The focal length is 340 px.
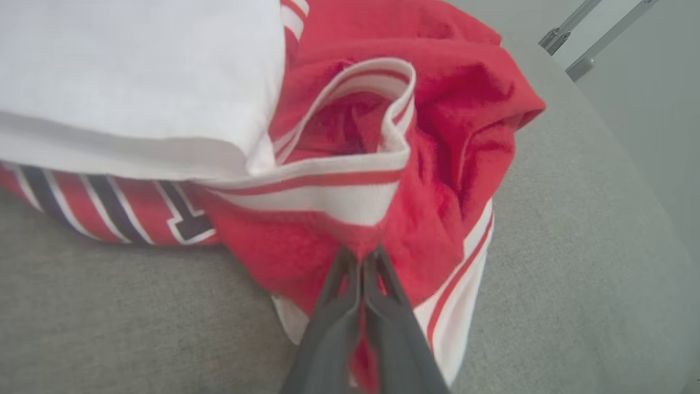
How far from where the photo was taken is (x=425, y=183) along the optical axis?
0.138 meters

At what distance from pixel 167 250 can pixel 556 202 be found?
0.907ft

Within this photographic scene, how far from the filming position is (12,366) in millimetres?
102

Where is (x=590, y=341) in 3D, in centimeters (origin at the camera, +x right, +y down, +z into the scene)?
(16.2, 9.8, 21.5)

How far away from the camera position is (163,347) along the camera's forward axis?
0.120 m

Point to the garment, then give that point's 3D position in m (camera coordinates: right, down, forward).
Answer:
(450,103), at (0.045, -0.042, 0.149)

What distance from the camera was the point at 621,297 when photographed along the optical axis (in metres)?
0.254

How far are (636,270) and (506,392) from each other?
213mm

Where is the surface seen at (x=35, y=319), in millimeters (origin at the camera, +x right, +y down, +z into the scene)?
(-103, 40, 109)

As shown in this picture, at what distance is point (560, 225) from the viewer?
0.258m

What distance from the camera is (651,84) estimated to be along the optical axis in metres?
0.840

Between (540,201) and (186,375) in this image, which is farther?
(540,201)

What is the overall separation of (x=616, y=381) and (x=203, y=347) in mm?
262

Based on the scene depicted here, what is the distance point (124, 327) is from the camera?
0.387 ft

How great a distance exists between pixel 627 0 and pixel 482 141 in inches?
45.11

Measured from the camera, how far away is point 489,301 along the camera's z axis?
0.190 metres

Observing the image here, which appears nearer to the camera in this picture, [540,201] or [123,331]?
[123,331]
